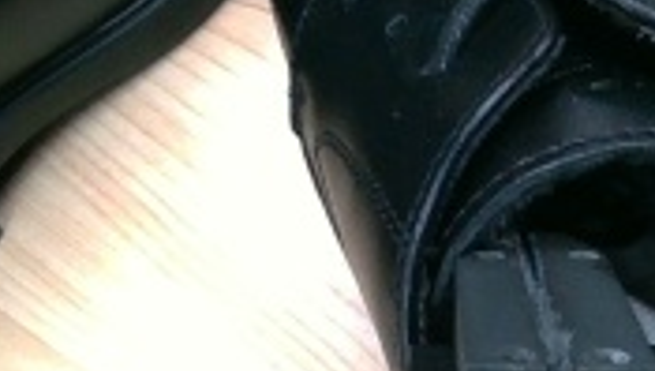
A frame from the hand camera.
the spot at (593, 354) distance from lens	8 centimeters
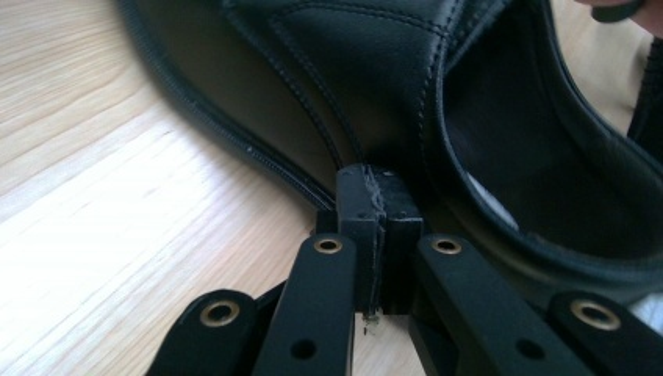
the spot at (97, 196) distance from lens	13 centimeters
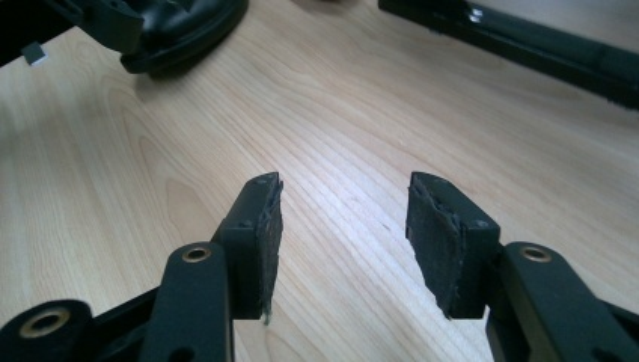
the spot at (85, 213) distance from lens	23 centimeters
